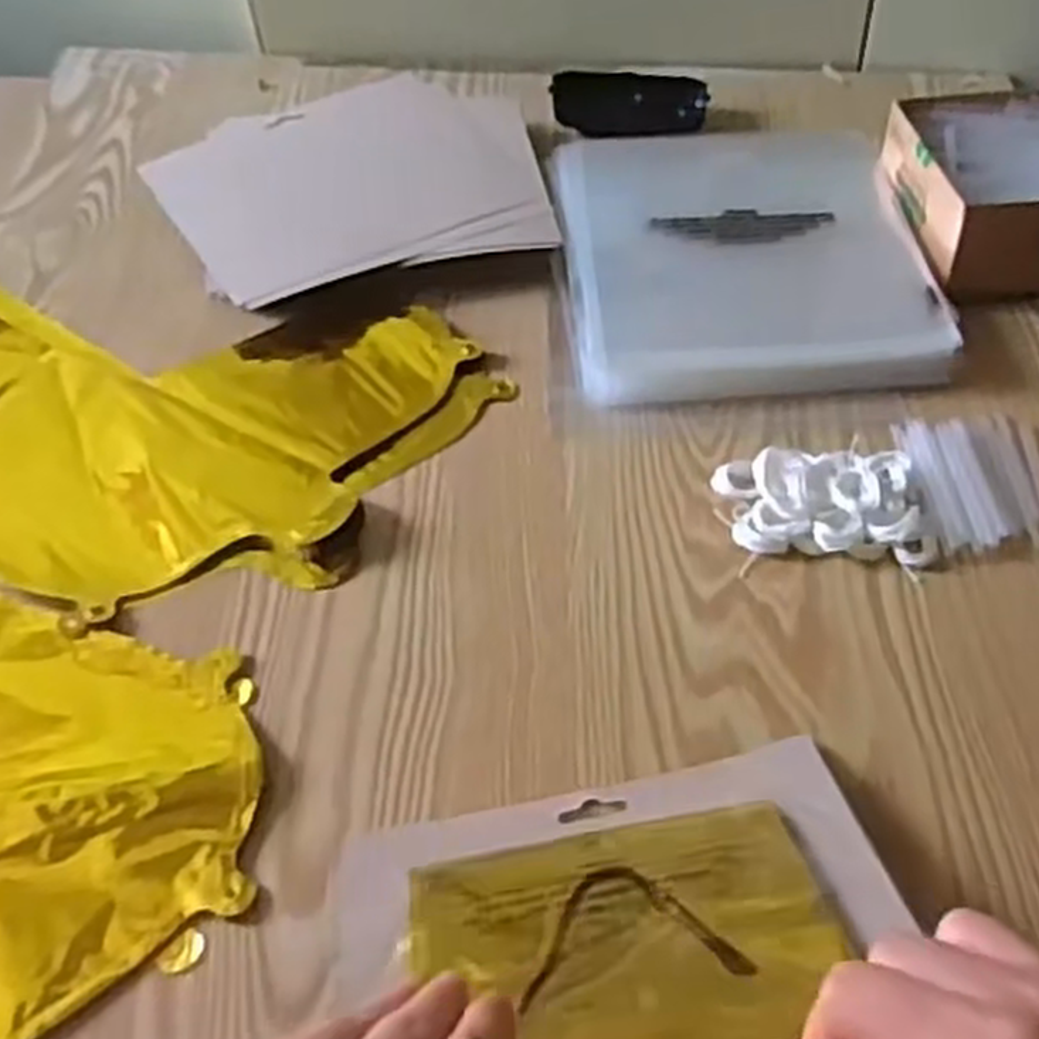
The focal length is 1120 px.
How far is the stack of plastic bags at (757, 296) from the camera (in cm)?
68.2
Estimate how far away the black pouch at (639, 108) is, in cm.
79.3
